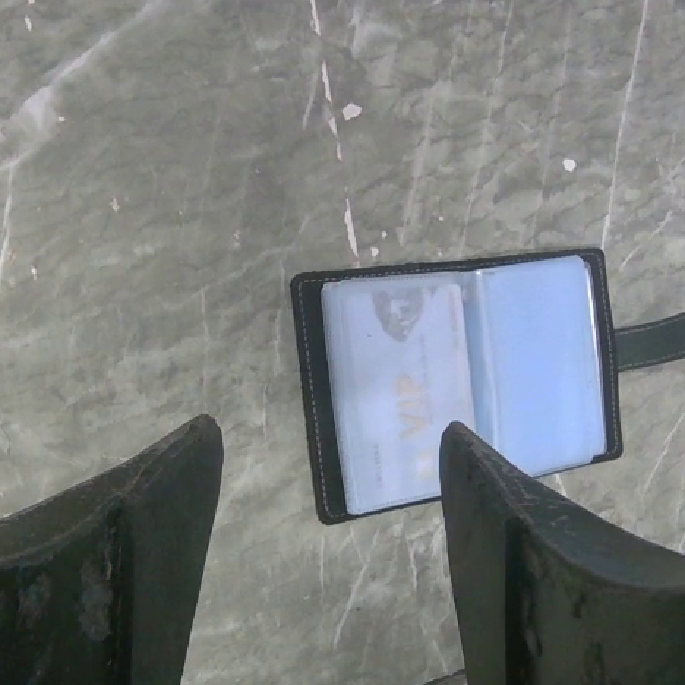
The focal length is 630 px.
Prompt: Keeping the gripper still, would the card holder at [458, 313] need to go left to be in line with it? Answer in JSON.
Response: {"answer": true}

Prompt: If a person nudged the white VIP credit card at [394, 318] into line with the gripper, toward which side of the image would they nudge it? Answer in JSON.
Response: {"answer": "left"}

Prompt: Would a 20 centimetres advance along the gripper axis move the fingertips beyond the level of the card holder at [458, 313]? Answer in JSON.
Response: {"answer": true}

